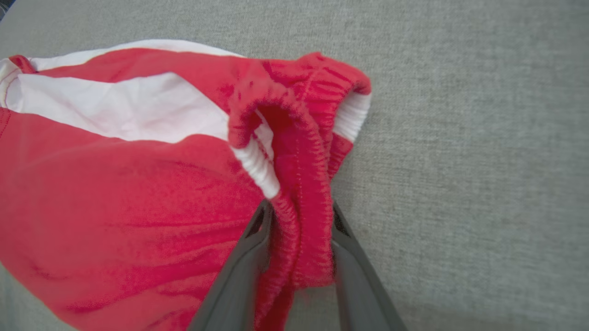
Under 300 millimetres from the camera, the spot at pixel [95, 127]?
yep
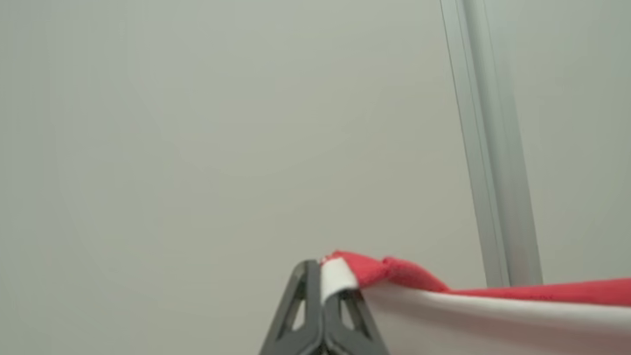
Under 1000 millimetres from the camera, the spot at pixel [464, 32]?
yep
